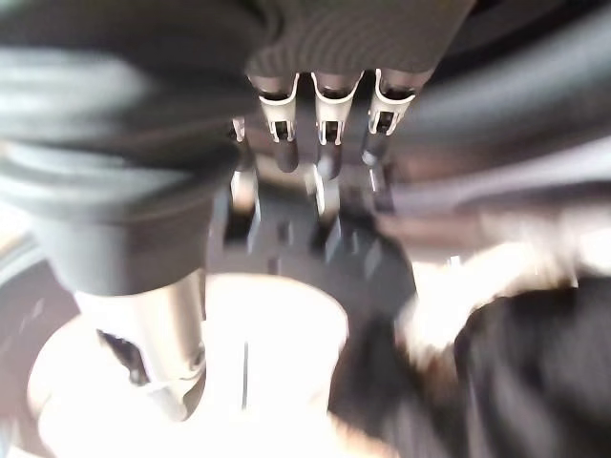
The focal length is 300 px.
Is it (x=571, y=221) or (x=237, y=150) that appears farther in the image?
(x=571, y=221)

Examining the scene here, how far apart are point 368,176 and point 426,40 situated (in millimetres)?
173

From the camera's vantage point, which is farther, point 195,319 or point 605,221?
point 605,221

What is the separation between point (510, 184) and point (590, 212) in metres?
0.06

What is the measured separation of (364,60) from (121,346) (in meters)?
0.09

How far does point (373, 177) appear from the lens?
23.4 centimetres

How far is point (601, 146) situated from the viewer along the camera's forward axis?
0.626 ft

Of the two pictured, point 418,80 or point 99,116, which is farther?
point 418,80

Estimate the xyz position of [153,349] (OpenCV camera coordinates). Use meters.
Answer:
(-0.035, 0.027, 0.077)

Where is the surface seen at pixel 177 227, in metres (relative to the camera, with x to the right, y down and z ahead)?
(-0.024, -0.003, 0.063)

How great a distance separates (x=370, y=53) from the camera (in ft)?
0.21

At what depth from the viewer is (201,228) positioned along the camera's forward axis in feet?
0.22

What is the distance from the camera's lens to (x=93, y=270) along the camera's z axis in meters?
0.06

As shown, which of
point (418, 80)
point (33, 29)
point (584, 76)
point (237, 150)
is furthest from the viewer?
point (584, 76)

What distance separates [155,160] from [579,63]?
0.24 metres

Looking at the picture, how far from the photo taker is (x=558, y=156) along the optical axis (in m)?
0.20

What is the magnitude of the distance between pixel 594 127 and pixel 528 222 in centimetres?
7.6

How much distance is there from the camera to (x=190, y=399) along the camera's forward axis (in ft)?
0.30

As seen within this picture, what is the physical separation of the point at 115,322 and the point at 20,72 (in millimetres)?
51

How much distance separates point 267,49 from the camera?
0.06 meters

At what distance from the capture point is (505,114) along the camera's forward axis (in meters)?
0.20

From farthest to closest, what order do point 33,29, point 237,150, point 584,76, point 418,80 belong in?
point 584,76 → point 418,80 → point 237,150 → point 33,29

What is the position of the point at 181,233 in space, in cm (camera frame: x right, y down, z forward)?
(-2.3, -0.2, 6.5)
